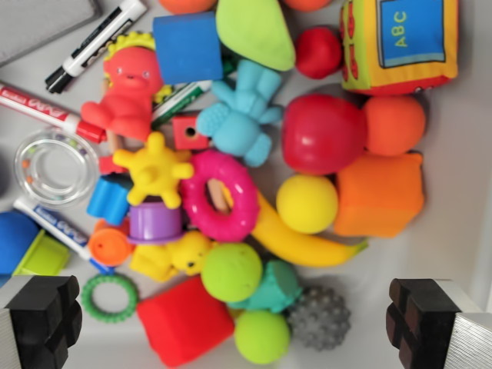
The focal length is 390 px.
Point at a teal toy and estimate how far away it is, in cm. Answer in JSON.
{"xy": [279, 290], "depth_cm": 38.8}
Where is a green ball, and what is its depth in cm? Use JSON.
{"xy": [233, 268], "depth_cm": 36.8}
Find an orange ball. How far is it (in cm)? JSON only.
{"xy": [395, 117], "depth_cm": 34.9}
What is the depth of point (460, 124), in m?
0.340
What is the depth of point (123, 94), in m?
0.352
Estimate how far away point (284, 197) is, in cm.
38.0
